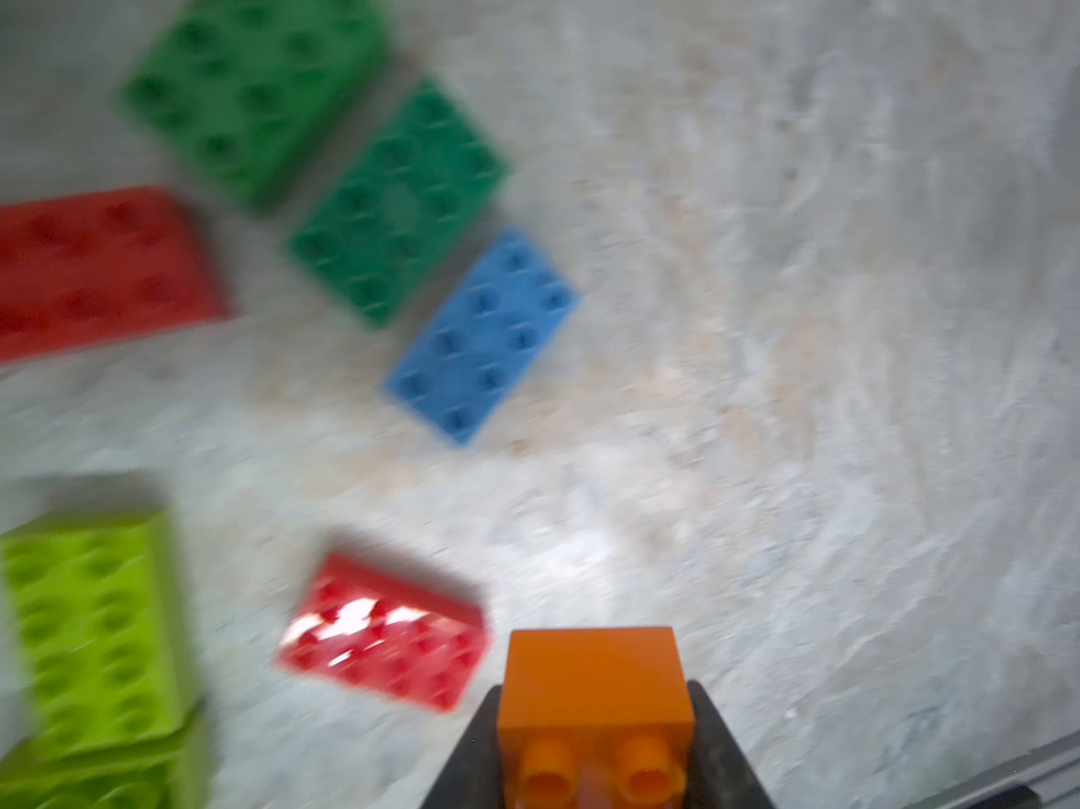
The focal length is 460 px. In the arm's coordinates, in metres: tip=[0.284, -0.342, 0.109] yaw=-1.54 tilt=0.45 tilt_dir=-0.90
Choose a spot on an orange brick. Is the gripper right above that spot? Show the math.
Orange brick: at (595, 675)
Going straight down, the gripper lands at: (597, 698)
Error right in the picture ≈ -0.006 m
Error up in the picture ≈ 0.017 m
Picture right, in the arm's axes = (cos(yaw), sin(yaw)) = (cos(-1.54), sin(-1.54)) = (0.031, -1.000)
Picture up, in the arm's axes = (-sin(yaw), cos(yaw)) = (1.000, 0.031)
Move = error right × picture right + error up × picture up = -0.006 × (0.031, -1.000) + 0.017 × (1.000, 0.031) = (0.017, 0.007) m
New position = tip + move = (0.284, -0.342) + (0.017, 0.007) = (0.301, -0.335) m
Length of the move = √(0.017² + 0.007²) = 0.018 m
Lined up (within 0.02 m)? 0.018 < 0.02, so yes
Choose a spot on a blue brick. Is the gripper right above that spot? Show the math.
Blue brick: at (482, 335)
Going straight down, the gripper lands at: (597, 698)
Error right in the picture ≈ -0.010 m
Error up in the picture ≈ 0.068 m
Picture right, in the arm's axes = (cos(yaw), sin(yaw)) = (cos(-1.54), sin(-1.54)) = (0.031, -1.000)
Picture up, in the arm's axes = (-sin(yaw), cos(yaw)) = (1.000, 0.031)
Move = error right × picture right + error up × picture up = -0.010 × (0.031, -1.000) + 0.068 × (1.000, 0.031) = (0.068, 0.012) m
New position = tip + move = (0.284, -0.342) + (0.068, 0.012) = (0.352, -0.330) m
Length of the move = √(0.068² + 0.012²) = 0.069 m
Lined up (within 0.02 m)? 0.069 ≥ 0.02, so no
